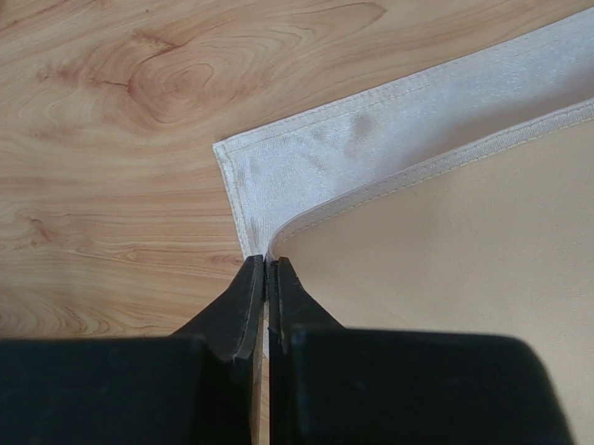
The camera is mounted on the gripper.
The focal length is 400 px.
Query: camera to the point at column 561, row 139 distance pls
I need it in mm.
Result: 151 millimetres
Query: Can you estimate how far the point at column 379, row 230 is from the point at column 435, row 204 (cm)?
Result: 2.7 centimetres
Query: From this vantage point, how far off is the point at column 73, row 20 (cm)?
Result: 23.3 centimetres
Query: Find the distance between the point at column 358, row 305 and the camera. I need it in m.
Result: 0.200 metres
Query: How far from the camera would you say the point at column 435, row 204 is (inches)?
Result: 6.8 inches
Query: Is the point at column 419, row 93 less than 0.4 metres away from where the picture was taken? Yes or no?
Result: yes
